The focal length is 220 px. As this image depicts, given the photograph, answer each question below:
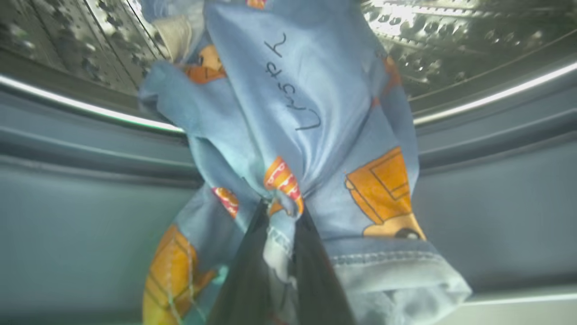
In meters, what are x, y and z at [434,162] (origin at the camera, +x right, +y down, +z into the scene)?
(0.074, -0.006, 0.112)

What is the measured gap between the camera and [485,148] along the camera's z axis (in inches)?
3.91

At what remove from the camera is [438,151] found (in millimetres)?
111

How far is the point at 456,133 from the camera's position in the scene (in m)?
0.107

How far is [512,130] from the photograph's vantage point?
0.307ft

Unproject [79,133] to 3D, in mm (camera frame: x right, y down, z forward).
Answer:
(-94, -18, 93)

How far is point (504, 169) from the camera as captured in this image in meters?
0.095

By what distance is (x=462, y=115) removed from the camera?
0.353 ft

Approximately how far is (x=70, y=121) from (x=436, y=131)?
0.175m

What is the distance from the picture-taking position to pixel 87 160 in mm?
94

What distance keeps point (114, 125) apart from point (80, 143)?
16 millimetres

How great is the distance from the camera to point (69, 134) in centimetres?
9.1
